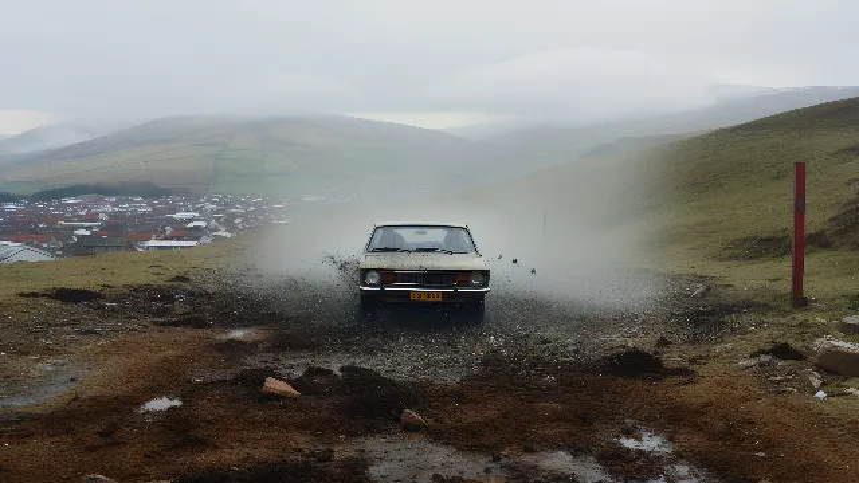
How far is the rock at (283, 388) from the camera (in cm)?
669.1
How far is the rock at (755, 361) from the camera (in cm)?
770.7
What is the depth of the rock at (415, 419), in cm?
592.6
